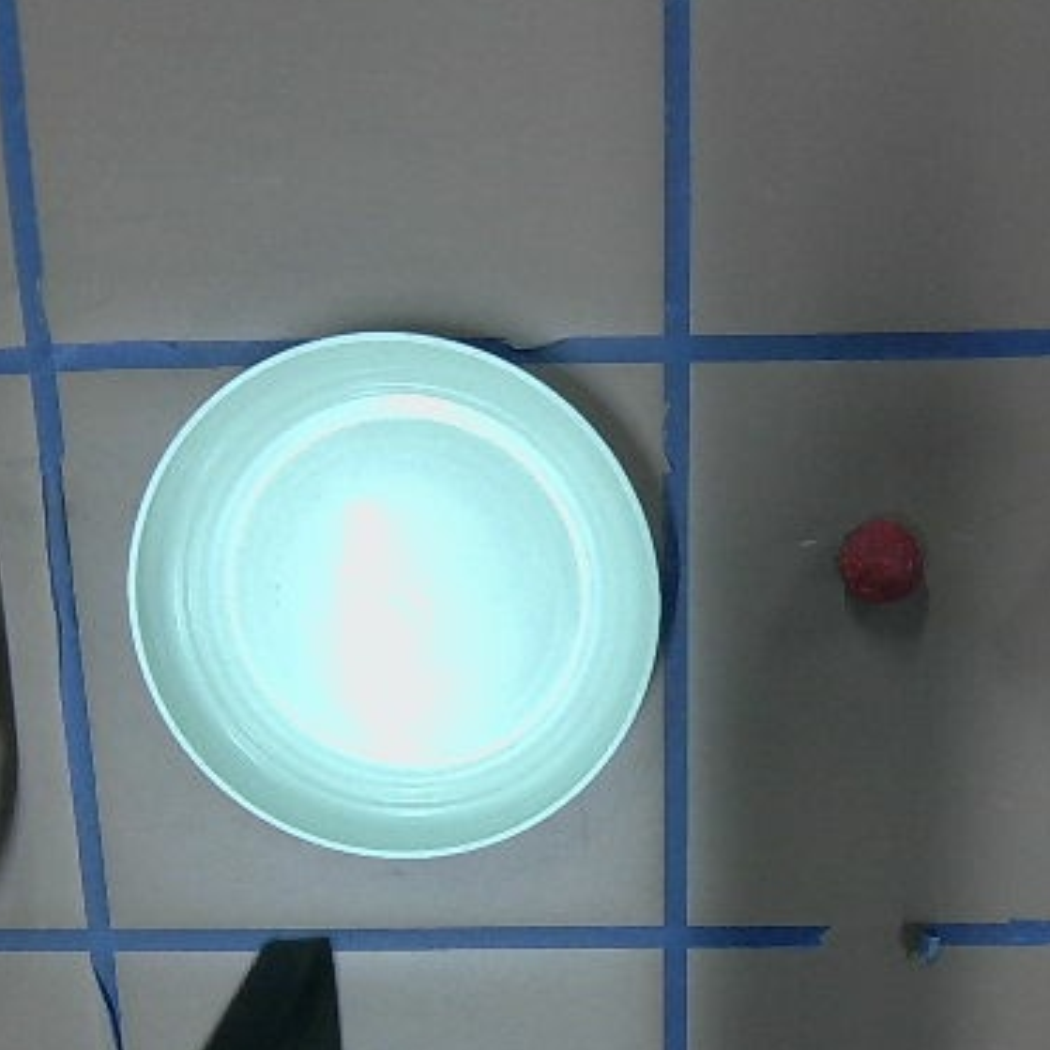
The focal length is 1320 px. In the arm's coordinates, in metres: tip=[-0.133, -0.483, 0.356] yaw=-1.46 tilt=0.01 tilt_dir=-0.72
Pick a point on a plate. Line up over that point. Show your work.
Plate: pixel (395, 598)
Where the gripper would land: (679, 572)
Offset right in the image ~ -0.107 m
Offset up in the image ~ -0.007 m
Image right, in the arm's axes = (cos(yaw), sin(yaw)) = (cos(-1.46), sin(-1.46)) = (0.111, -0.994)
Image up, in the arm's axes = (-sin(yaw), cos(yaw)) = (0.994, 0.111)
Move = offset right * image right + offset up * image up = -0.107 * (0.111, -0.994) + (-0.007) * (0.994, 0.111) = (-0.019, 0.106) m
Target = tip + move = (-0.133, -0.483) + (-0.019, 0.106) = (-0.152, -0.377) m
Length of the move = sqrt((-0.019)**2 + 0.106**2) = 0.108 m
Already lined up (within 0.02 m)? 0.108 >= 0.02, so no
